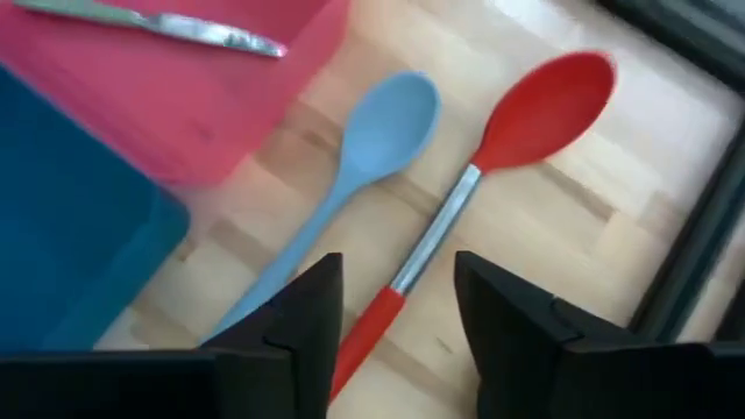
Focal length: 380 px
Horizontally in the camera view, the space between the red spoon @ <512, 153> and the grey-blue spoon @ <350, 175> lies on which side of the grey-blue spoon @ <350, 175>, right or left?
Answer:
Right.
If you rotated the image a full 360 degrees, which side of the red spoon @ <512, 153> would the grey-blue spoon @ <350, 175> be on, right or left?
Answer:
Left.
